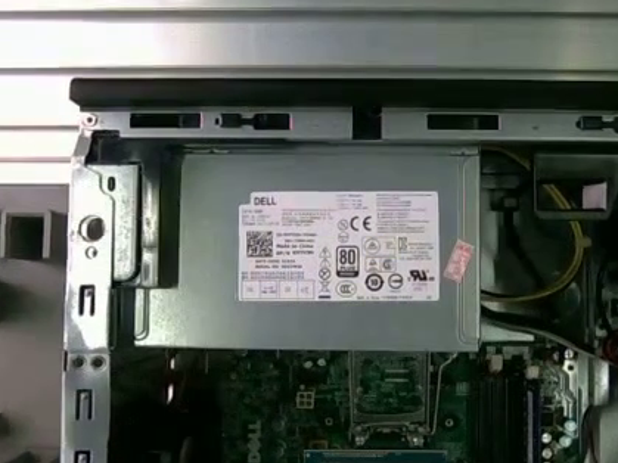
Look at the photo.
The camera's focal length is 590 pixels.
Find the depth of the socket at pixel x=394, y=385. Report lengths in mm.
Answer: Around 357 millimeters
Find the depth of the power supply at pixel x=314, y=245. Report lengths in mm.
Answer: Around 227 millimeters
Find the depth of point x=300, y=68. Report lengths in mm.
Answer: Around 403 millimeters
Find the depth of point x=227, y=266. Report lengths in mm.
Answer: Around 228 millimeters
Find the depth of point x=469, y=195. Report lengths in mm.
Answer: Around 225 millimeters
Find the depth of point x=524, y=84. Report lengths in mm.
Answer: Around 215 millimeters
